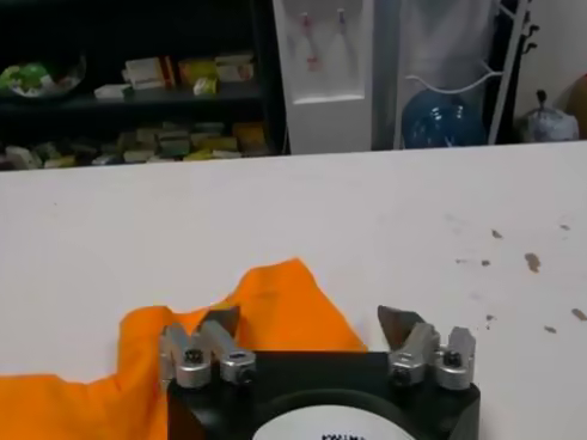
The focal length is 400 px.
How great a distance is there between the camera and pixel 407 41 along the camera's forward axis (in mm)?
1519

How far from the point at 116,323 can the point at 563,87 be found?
1.878 m

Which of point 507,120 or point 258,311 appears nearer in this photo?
point 258,311

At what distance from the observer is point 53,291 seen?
0.938 ft

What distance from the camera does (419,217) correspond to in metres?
0.308

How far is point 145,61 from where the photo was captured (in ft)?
5.112

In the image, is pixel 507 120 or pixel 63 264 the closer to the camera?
pixel 63 264

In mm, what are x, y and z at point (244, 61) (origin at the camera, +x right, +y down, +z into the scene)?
(-188, -606, 1520)

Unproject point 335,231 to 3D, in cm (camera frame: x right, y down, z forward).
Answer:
(3.2, 0.9, 30.6)

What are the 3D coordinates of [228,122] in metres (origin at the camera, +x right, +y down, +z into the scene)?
(-0.288, -0.433, 1.766)

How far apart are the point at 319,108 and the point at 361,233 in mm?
1128

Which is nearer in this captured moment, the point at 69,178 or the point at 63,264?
the point at 63,264

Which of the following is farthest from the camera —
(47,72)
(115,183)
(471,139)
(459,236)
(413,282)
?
(47,72)

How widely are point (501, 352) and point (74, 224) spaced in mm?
343

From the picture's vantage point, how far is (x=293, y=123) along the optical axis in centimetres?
139.7

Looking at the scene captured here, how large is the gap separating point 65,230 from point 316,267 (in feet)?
0.742

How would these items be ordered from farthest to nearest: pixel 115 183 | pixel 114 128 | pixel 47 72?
pixel 114 128 > pixel 47 72 > pixel 115 183

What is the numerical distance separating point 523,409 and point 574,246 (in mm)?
133

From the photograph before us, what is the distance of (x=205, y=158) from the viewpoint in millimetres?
1722

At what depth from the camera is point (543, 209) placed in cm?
29.9

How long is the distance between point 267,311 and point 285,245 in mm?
63

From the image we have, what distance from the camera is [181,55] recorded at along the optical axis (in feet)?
5.421

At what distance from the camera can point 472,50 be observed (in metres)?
1.524
